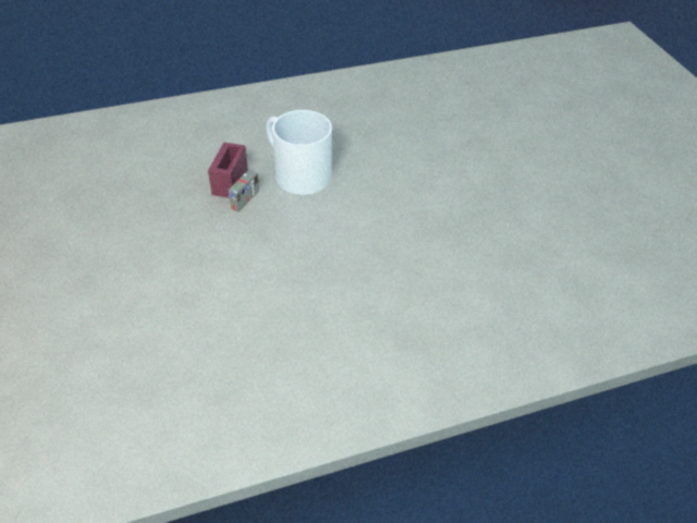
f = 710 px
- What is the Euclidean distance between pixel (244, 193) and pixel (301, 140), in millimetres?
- 142 mm
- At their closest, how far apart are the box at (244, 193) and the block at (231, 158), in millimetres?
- 10 mm
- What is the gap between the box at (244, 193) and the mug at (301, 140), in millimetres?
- 34 mm
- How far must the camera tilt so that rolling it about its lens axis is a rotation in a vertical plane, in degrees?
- 47°
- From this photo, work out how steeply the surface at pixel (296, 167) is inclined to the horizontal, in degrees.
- 90°
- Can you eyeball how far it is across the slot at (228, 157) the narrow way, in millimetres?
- 18 mm
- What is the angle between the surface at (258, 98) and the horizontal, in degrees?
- 0°
